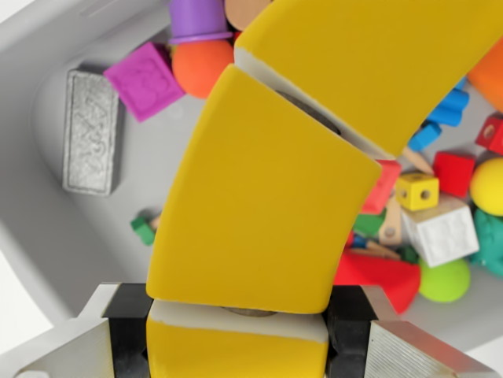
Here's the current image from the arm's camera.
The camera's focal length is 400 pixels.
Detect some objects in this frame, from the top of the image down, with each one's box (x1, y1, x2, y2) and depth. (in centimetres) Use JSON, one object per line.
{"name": "purple plastic cup", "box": [169, 0, 233, 45], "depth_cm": 34.8}
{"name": "orange ball", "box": [172, 40, 233, 98], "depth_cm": 35.2}
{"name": "magenta square block", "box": [104, 43, 185, 122], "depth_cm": 37.6}
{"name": "yellow cube bead", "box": [147, 66, 380, 313], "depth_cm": 8.1}
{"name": "silver metal bar", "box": [63, 70, 120, 196], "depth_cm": 41.2}
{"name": "yellow cube bead", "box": [395, 173, 439, 211], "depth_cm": 42.8}
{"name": "white cube block", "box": [402, 195, 479, 267], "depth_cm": 42.6}
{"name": "red semicircular block", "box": [334, 252, 420, 313], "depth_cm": 42.9}
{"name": "lime green ball", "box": [419, 259, 471, 302], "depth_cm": 44.3}

